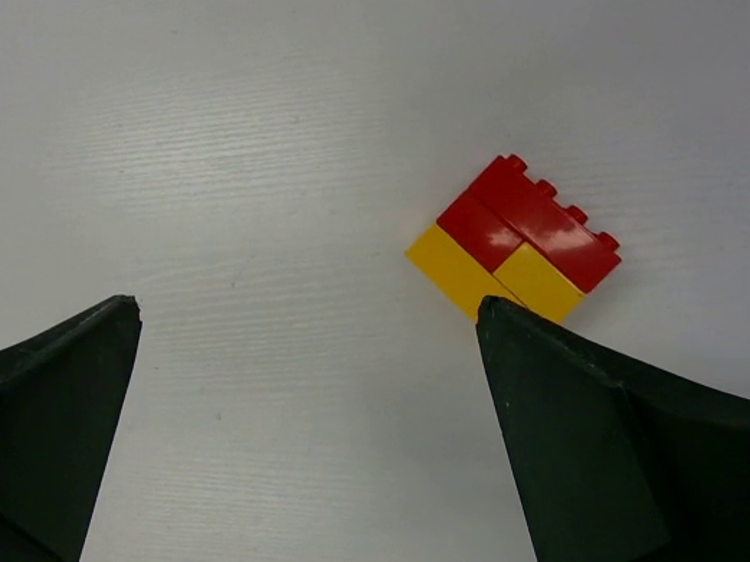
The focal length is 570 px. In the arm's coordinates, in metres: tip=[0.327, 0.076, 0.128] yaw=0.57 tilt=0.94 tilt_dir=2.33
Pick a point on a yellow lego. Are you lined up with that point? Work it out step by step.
Yellow lego: at (439, 257)
Where the gripper would land if lowered vertically: (377, 287)
Error right in the image ≈ 0.030 m
Error up in the image ≈ 0.014 m
Image right, in the arm's axes = (cos(yaw), sin(yaw)) = (cos(0.57), sin(0.57)) = (0.842, 0.540)
Image up, in the arm's axes = (-sin(yaw), cos(yaw)) = (-0.540, 0.842)
Move = error right · image right + error up · image up = 0.030 · (0.842, 0.540) + 0.014 · (-0.540, 0.842) = (0.018, 0.028) m
Target = tip + move = (0.327, 0.076) + (0.018, 0.028) = (0.345, 0.104) m
Length of the move = √(0.018² + 0.028²) = 0.033 m
Lined up (within 0.02 m)? 0.033 ≥ 0.02, so no
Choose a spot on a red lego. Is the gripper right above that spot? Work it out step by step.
Red lego: at (583, 254)
Where the gripper would land if lowered vertically: (377, 287)
Error right in the image ≈ 0.086 m
Error up in the image ≈ 0.015 m
Image right, in the arm's axes = (cos(yaw), sin(yaw)) = (cos(0.57), sin(0.57)) = (0.842, 0.540)
Image up, in the arm's axes = (-sin(yaw), cos(yaw)) = (-0.540, 0.842)
Move = error right · image right + error up · image up = 0.086 · (0.842, 0.540) + 0.015 · (-0.540, 0.842) = (0.064, 0.059) m
Target = tip + move = (0.327, 0.076) + (0.064, 0.059) = (0.391, 0.135) m
Length of the move = √(0.064² + 0.059²) = 0.087 m
Lined up (within 0.02 m)? 0.087 ≥ 0.02, so no
